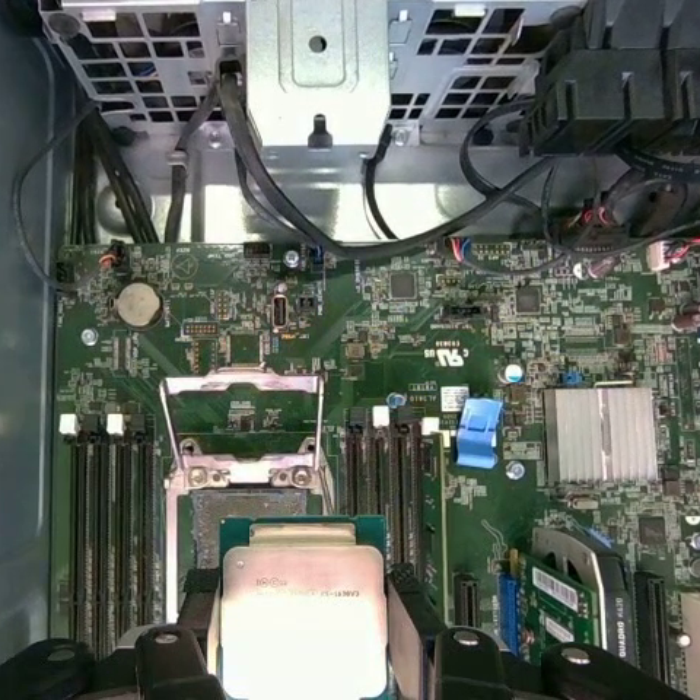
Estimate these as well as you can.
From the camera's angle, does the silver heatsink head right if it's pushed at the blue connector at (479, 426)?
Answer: No
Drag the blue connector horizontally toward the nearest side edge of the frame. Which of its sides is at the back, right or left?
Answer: Left
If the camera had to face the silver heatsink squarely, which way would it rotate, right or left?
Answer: Right
